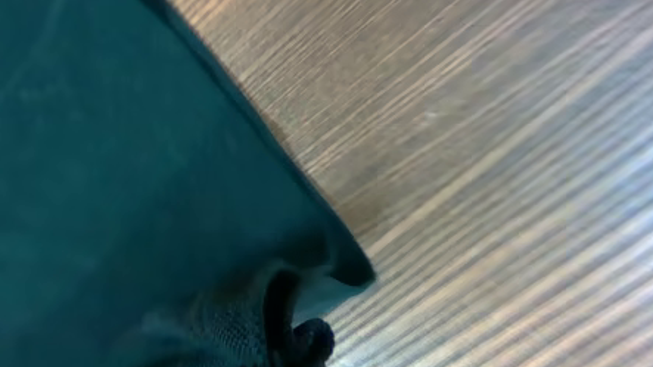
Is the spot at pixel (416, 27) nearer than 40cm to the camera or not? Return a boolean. true
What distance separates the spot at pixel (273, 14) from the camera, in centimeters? 21.1cm
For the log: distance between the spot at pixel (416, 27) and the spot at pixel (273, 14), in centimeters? 6.1cm
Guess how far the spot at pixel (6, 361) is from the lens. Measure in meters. 0.238m
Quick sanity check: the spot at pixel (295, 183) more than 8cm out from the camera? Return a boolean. true
